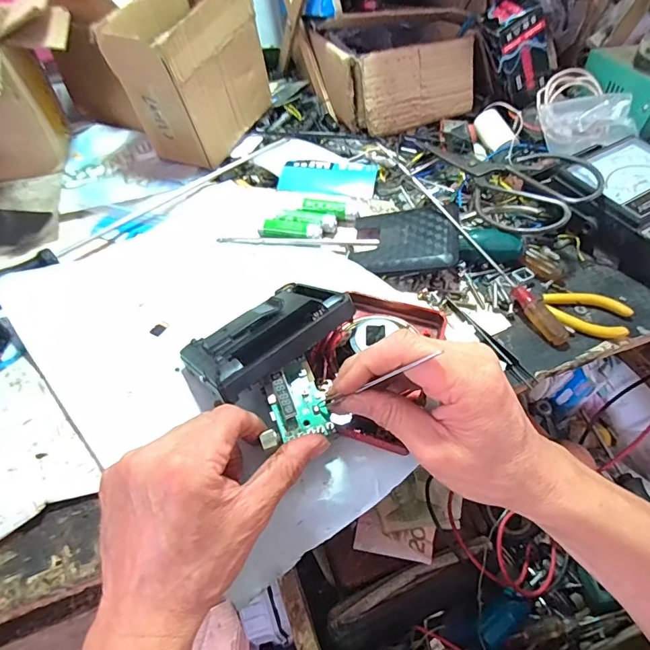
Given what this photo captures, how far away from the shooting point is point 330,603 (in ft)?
1.276

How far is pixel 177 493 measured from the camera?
0.709 ft

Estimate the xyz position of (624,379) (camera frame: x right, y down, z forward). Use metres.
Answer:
(0.301, 0.054, 0.434)

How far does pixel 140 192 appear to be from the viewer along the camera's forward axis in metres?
0.495

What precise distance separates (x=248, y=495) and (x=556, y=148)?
495 millimetres

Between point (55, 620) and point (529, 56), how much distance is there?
2.228 ft

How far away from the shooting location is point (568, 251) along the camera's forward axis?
1.348ft

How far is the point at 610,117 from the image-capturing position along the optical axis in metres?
0.454

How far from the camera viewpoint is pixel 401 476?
0.957 ft

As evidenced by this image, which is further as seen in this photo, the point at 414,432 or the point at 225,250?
the point at 225,250

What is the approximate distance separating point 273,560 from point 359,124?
0.472 metres

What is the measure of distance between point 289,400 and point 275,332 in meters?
0.052

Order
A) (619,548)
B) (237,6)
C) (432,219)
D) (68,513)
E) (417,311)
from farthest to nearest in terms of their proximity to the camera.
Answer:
(237,6) > (432,219) > (417,311) > (68,513) > (619,548)

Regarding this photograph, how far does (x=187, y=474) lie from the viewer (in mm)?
218

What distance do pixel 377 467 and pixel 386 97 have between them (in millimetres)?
415

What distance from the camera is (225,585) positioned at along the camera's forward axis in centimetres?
23.2

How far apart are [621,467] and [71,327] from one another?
21.24 inches

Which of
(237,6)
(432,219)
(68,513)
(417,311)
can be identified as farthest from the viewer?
(237,6)

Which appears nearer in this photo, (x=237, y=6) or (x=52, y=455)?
(x=52, y=455)

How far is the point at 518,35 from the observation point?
0.460 m

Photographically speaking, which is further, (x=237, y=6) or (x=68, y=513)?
(x=237, y=6)

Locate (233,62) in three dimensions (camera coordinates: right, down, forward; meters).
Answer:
(-0.102, -0.293, 0.481)

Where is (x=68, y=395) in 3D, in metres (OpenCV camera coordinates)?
(-0.196, 0.054, 0.330)
